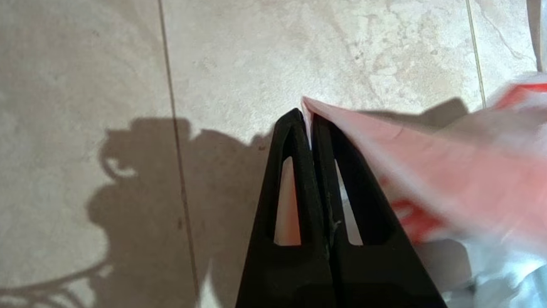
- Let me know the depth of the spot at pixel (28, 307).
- 14.6 inches
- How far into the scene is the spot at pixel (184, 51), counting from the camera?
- 15.7 inches
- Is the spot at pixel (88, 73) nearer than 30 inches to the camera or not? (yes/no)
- yes
